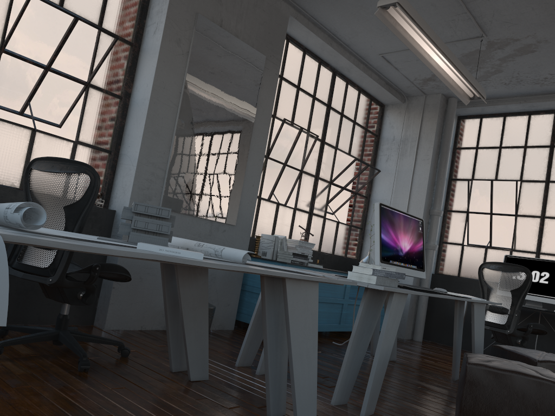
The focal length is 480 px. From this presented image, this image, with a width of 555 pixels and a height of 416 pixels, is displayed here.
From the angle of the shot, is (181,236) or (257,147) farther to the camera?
(257,147)

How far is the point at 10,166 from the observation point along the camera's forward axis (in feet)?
10.8

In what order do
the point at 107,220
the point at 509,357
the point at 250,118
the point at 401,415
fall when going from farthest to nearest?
the point at 250,118 → the point at 107,220 → the point at 509,357 → the point at 401,415

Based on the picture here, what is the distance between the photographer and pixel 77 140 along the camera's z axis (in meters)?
3.62

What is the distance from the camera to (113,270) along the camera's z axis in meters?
2.74

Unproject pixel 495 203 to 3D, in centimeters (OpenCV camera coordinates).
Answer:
(285, -24, 628)

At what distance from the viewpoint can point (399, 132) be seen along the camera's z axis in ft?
21.9

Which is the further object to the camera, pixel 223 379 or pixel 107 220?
pixel 107 220

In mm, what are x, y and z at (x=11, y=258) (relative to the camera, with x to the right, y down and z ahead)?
(-1478, 204, 2666)

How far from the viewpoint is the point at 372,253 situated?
663 cm

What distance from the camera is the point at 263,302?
213cm

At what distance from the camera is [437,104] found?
6.38m

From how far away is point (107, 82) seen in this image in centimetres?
377

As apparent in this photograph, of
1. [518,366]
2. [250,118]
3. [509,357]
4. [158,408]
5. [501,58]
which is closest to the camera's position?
[158,408]

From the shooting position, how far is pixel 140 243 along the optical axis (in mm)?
1697

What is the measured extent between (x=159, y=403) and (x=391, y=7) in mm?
2980

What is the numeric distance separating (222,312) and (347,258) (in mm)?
2335

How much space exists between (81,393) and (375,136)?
219 inches

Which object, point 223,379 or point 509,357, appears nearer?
point 223,379

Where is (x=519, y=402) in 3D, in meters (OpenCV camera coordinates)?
(1.17, 0.87, 2.31)

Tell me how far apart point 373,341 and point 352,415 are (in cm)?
200

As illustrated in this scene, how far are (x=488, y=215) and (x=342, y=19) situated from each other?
3.26 m

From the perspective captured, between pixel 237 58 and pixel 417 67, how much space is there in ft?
8.15
